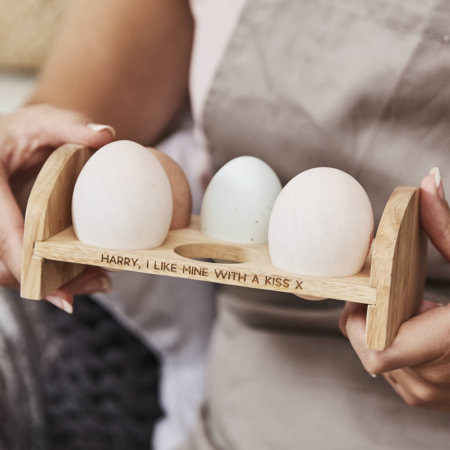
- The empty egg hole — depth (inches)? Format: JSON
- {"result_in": 14.6}
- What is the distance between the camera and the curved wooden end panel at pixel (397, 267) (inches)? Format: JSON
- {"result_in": 12.5}
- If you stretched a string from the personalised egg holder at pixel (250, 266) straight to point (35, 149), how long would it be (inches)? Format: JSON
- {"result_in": 5.8}
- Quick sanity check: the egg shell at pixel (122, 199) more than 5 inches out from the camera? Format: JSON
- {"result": true}
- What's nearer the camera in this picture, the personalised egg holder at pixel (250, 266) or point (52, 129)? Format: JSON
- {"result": "personalised egg holder at pixel (250, 266)"}
